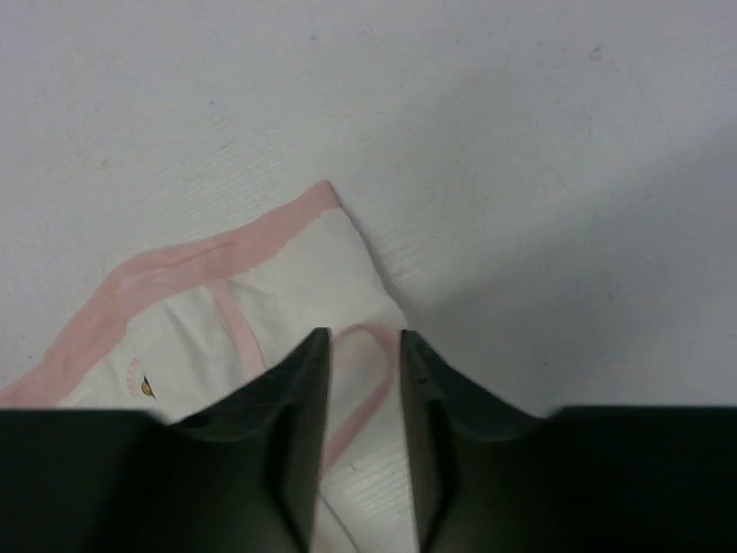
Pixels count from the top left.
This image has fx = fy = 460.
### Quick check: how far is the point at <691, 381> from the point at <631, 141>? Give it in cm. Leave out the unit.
10.7

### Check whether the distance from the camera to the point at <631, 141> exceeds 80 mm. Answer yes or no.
yes

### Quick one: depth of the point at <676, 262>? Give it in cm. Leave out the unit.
19.3

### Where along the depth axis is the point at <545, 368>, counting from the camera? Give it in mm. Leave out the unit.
201

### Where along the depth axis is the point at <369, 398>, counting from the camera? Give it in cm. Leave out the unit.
21.3

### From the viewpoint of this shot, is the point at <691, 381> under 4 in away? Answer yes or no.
no

